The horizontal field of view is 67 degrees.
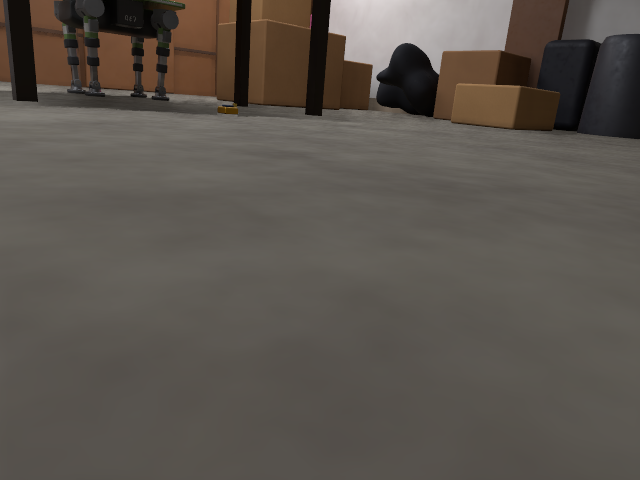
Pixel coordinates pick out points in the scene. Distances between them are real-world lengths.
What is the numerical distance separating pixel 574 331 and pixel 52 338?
20.6 centimetres

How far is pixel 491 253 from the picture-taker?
309 mm

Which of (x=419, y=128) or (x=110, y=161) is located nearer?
(x=110, y=161)

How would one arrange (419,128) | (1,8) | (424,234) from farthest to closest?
(1,8) > (419,128) > (424,234)

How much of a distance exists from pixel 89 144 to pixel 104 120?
0.460 m

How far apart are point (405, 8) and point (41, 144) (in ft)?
15.793

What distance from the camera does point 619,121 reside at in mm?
2948

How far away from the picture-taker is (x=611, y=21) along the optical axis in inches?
136.54

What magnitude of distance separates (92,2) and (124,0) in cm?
18.6

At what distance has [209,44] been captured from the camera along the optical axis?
5.341 metres

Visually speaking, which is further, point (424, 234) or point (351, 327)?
point (424, 234)

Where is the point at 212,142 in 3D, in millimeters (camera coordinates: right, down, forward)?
(-183, -166, 813)

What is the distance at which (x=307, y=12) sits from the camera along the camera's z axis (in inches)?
147.21

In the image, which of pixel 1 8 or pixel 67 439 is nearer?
pixel 67 439

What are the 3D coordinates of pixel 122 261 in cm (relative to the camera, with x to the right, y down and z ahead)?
(-10.0, 1.1, 24.2)

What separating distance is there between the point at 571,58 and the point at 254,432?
3.888m

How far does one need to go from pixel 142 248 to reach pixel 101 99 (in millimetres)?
2203

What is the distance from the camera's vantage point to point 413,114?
14.925 ft

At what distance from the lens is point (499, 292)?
0.243 m

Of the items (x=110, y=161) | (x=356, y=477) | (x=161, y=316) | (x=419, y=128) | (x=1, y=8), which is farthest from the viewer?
(x=1, y=8)

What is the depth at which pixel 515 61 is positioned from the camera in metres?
3.442

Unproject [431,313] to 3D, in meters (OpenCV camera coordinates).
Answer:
(0.049, 0.033, 0.212)

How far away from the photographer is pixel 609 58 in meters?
2.956
